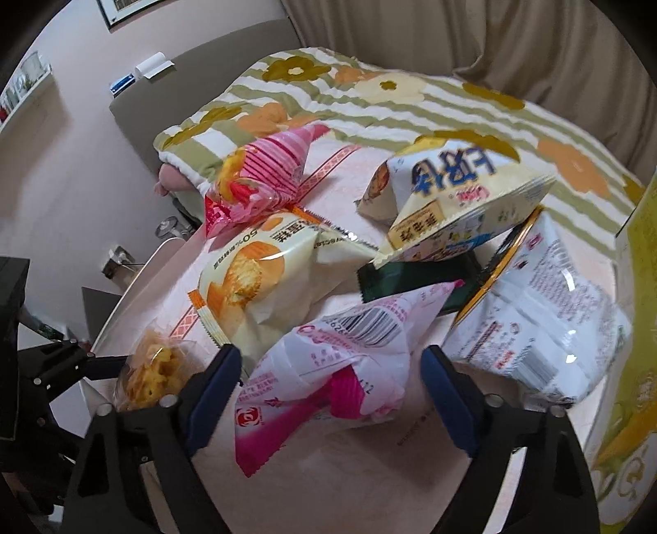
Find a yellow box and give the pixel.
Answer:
[628,369]

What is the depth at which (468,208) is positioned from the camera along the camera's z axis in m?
0.092

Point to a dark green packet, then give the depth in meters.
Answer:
(415, 279), 0.142 meters

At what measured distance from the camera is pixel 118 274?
2.898ft

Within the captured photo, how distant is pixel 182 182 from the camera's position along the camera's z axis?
62.0 centimetres

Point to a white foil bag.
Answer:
(546, 311)

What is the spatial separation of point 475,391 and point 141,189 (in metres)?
1.241

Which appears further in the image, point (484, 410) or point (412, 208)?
point (412, 208)

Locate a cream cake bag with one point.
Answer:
(263, 279)

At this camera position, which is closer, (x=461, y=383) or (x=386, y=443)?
(x=461, y=383)

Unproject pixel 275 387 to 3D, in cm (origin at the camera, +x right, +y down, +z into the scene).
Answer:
(-2.1, 4.2, 9.0)

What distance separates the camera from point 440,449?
0.313ft

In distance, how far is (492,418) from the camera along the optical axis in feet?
0.183

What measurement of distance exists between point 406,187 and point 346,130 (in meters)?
0.595

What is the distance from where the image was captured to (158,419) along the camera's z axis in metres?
0.054

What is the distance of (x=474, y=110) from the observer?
572mm

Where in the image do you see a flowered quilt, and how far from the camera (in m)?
(410, 98), 0.640 m

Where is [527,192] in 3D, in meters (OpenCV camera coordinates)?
(0.095, -0.042, 0.087)

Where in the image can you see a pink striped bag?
(263, 176)

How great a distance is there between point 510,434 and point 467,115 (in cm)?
84.0

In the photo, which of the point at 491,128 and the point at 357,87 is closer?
the point at 491,128

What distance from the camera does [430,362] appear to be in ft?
0.300

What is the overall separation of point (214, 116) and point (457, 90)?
34.79 inches
